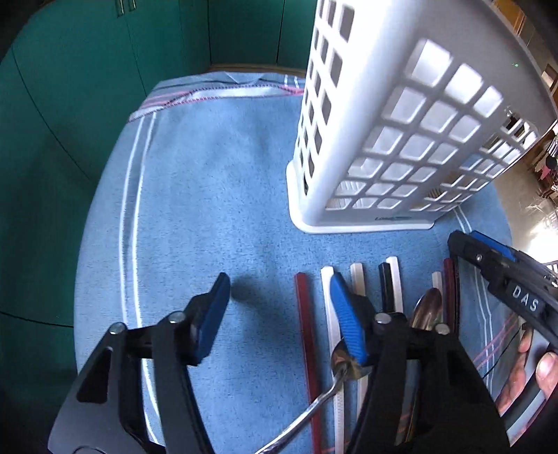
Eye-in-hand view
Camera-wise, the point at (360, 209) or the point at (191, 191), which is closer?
point at (360, 209)
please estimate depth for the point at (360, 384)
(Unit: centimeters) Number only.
10.4
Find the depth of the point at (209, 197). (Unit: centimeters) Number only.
15.0
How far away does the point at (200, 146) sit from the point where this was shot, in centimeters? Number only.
16.7
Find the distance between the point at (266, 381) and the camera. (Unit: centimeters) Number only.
10.5
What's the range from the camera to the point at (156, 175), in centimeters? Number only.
15.3
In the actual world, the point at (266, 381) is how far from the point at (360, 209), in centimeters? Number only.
12.2
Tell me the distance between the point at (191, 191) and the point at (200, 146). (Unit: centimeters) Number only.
4.5
